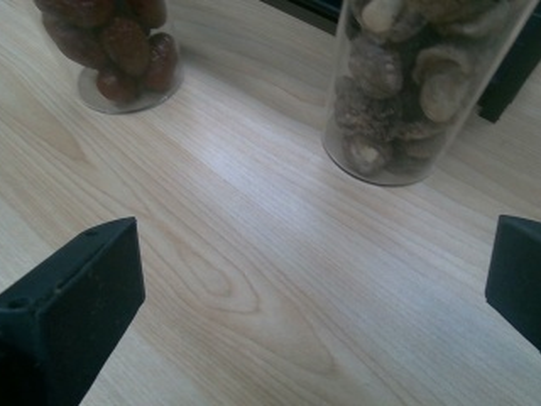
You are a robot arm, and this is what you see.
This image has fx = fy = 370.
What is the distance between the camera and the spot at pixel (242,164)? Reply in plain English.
The camera is 0.158 metres from the spot at pixel (242,164).
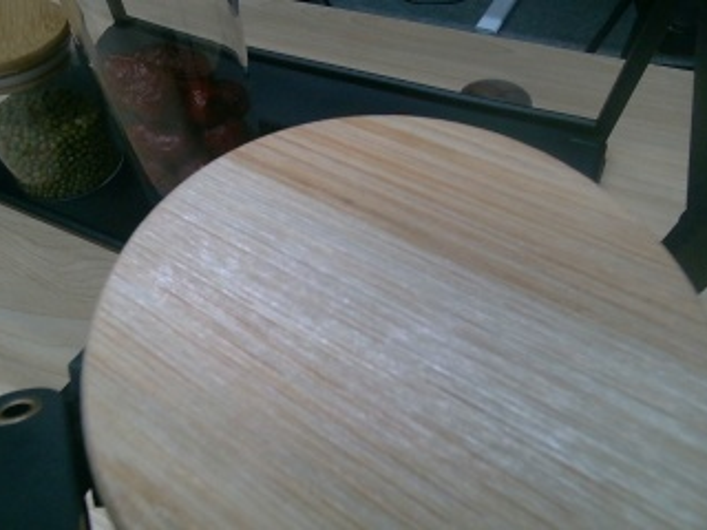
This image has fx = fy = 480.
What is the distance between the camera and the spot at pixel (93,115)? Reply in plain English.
The camera is 0.240 metres from the spot at pixel (93,115).
